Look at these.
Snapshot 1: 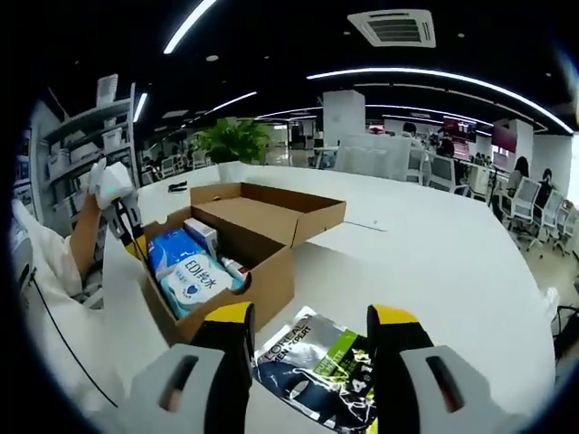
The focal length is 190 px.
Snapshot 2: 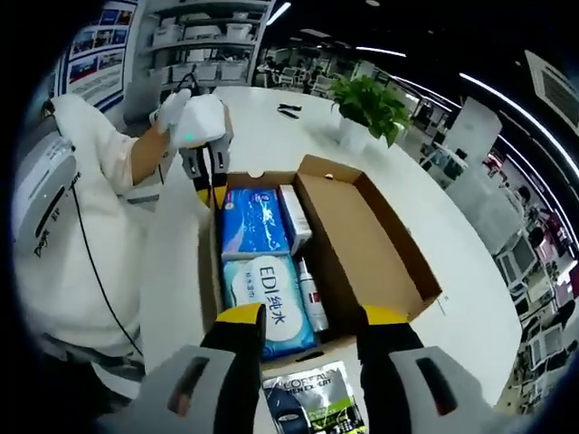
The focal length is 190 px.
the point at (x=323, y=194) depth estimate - 0.33m.
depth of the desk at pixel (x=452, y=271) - 0.42m.
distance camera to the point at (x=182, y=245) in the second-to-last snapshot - 0.28m.
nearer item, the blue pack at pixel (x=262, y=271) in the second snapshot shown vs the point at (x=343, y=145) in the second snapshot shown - The blue pack at pixel (x=262, y=271) in the second snapshot shown.
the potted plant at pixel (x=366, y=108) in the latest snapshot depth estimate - 0.58m.
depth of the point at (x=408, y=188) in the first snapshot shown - 0.79m.
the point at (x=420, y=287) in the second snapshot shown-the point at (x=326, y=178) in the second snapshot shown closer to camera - The point at (x=420, y=287) in the second snapshot shown.
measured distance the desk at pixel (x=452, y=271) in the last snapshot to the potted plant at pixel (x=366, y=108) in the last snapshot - 0.61m.
